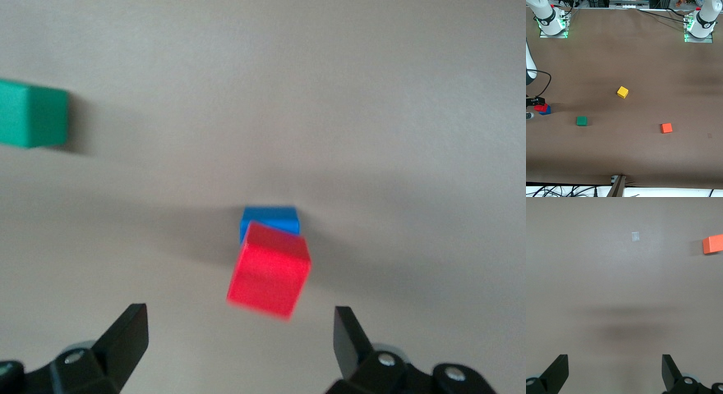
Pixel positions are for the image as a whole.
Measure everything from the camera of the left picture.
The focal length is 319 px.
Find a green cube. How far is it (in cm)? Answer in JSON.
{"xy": [30, 113], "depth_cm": 24.9}
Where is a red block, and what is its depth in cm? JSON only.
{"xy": [271, 269], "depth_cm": 22.2}
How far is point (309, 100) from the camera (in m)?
0.28
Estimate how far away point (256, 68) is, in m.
0.28
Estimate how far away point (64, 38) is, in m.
0.27
